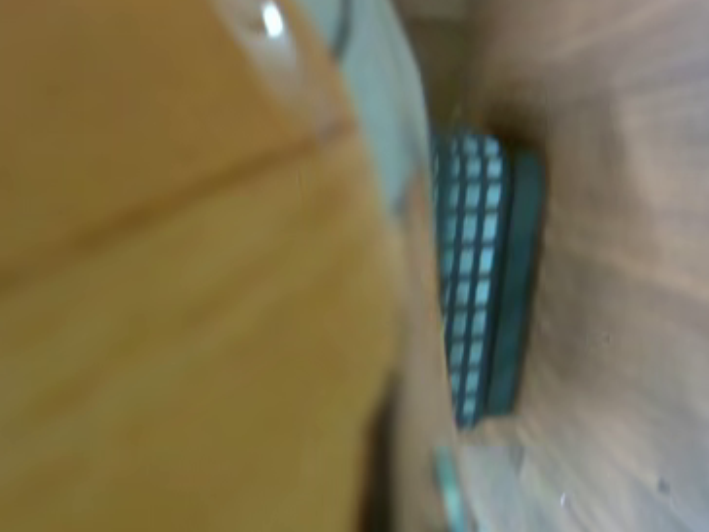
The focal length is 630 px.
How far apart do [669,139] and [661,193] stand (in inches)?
1.50

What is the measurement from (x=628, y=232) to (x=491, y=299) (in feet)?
0.671

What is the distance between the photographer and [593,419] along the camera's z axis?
1.869 feet

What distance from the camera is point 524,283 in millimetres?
702

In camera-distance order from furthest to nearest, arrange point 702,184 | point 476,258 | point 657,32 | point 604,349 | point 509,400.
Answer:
point 509,400, point 476,258, point 604,349, point 657,32, point 702,184

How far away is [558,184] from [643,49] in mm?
165

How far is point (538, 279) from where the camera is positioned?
68.6cm

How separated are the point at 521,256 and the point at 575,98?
6.61 inches

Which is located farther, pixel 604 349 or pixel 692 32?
pixel 604 349

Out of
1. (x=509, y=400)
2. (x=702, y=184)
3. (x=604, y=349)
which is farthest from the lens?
(x=509, y=400)

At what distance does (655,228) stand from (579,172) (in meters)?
0.131

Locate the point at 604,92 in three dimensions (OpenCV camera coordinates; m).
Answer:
(0.208, -0.144, 0.560)

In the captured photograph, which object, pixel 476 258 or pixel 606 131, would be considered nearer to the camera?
pixel 606 131

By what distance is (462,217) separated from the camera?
676 millimetres

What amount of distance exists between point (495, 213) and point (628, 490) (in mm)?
293

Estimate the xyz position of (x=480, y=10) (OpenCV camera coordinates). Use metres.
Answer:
(0.166, -0.342, 0.887)

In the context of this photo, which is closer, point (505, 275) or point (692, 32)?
point (692, 32)

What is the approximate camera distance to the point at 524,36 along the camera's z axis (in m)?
0.733

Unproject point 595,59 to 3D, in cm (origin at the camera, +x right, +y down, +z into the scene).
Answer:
(20.6, -17.8, 58.0)

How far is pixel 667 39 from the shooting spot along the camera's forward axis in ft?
1.564

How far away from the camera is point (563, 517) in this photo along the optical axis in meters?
0.622

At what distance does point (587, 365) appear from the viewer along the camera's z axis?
583 millimetres

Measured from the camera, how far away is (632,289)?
51.3 centimetres
